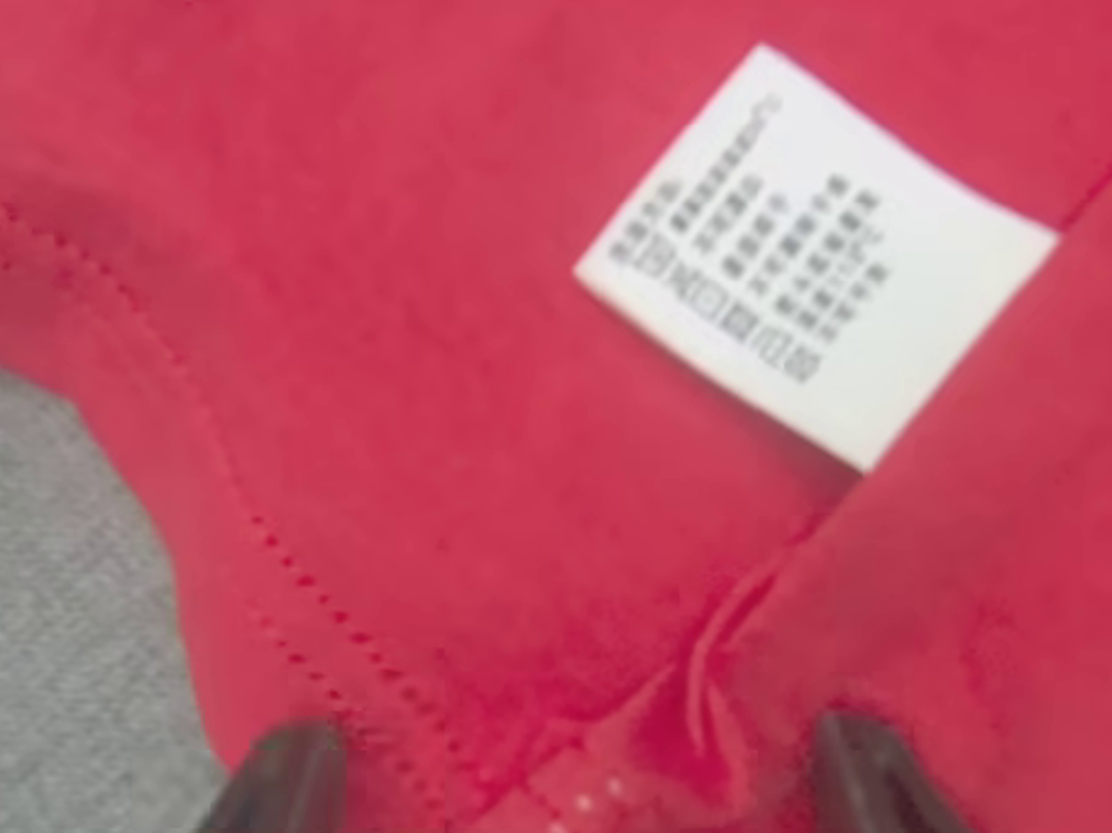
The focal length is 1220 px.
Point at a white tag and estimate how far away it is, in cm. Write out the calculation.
Position in the image: (802, 255)
Endpoints: (666, 152), (957, 360)
Size in pixels = √((957 − 666)² + (360 − 152)²) = 358 px
True size ≈ 3.4 cm
Depth = focal length × true size ÷ size in pixels = 1220 × 3.4 ÷ 358 = 11.6 cm
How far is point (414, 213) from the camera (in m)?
0.118
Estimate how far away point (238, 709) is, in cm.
11.3
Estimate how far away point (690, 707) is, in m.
0.108
